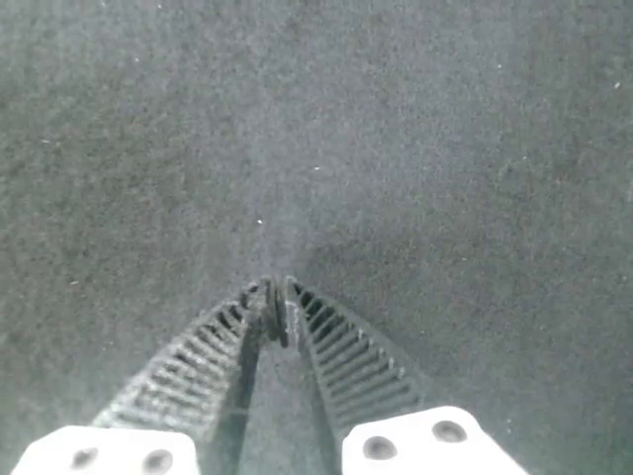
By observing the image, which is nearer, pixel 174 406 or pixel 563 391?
pixel 174 406

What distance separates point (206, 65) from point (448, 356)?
0.400 ft

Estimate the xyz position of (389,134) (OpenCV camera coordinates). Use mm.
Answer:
(25, -31, 144)

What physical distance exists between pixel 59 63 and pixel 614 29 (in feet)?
0.580

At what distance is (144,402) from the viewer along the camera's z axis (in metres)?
0.086

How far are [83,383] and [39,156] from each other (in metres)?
0.075

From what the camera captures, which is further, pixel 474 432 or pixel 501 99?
pixel 501 99

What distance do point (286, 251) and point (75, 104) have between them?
0.082 meters

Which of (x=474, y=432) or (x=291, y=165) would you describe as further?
(x=291, y=165)

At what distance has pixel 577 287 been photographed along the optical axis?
0.479ft

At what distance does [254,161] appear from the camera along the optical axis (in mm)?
144

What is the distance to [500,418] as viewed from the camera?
0.486 feet

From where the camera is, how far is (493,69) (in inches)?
5.60

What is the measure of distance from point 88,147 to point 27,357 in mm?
72

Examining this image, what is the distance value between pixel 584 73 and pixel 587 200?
4.0 centimetres

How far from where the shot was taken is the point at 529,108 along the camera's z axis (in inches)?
5.62

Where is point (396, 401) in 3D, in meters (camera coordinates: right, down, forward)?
(0.016, 0.033, 0.086)

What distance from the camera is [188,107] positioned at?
144 mm

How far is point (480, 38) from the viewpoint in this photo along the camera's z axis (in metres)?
0.142

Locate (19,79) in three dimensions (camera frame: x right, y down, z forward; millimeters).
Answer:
(-93, -48, 144)

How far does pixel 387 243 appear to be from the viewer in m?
0.145
